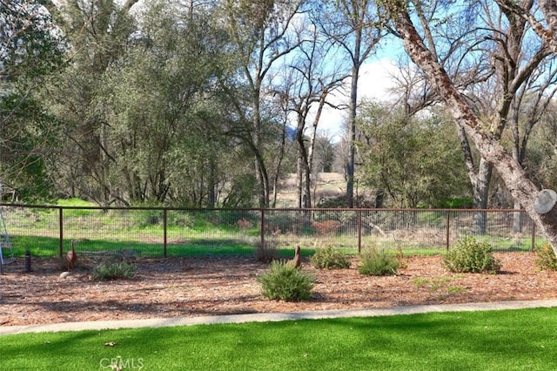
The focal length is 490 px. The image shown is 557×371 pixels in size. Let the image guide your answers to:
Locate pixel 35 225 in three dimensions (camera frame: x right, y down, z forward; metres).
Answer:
(-7.31, 1.19, 14.66)

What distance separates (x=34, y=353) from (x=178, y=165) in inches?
594

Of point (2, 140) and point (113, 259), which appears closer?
point (2, 140)

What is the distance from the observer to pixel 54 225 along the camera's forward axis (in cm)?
1440

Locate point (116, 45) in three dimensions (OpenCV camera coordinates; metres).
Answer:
(-7.61, -6.55, 22.89)

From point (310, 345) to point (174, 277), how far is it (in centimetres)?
609

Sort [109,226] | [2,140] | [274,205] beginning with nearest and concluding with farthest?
[2,140] → [109,226] → [274,205]

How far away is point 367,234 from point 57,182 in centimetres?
1490

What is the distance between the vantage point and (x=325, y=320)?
253 inches

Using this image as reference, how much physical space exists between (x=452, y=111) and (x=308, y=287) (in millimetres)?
3675

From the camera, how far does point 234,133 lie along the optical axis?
23297mm

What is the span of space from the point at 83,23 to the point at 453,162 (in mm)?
18516

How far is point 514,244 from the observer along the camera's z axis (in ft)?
48.4

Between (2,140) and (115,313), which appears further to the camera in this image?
(2,140)

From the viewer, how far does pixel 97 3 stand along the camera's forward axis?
23.2 metres

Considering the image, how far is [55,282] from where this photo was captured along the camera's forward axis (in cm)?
998

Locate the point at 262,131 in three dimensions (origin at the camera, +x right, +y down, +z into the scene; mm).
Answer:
(-831, -2761, 25172)

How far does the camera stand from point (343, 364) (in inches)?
188

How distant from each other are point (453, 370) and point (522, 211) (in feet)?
35.7

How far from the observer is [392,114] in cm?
2419

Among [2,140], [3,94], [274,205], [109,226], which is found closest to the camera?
[2,140]

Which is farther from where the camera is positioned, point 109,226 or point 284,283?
point 109,226

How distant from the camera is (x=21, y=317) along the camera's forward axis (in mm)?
7070
